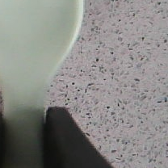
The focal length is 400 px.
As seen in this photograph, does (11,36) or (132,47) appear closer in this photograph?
(11,36)

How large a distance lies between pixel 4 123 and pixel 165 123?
18.0 centimetres

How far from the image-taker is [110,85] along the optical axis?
26.8 centimetres

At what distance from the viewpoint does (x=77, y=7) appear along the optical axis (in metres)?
0.130

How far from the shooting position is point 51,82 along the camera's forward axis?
26.2cm

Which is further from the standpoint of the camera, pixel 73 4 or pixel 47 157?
pixel 73 4

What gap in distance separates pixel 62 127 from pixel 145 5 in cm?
18.4

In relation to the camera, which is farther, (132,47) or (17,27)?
(132,47)

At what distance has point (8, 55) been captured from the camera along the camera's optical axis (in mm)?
121

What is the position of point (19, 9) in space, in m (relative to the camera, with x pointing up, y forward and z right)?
(0.024, 0.127, -0.021)

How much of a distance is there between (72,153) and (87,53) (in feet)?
0.579

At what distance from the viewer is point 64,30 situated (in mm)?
127

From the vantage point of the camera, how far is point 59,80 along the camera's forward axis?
263 millimetres

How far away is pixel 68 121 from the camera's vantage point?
0.357 feet

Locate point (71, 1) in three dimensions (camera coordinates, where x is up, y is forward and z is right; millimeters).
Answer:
(27, 130, -4)

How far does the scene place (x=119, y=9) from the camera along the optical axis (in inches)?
10.57

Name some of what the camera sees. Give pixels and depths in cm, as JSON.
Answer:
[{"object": "mint-green spoon", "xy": [27, 8], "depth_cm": 12.7}]
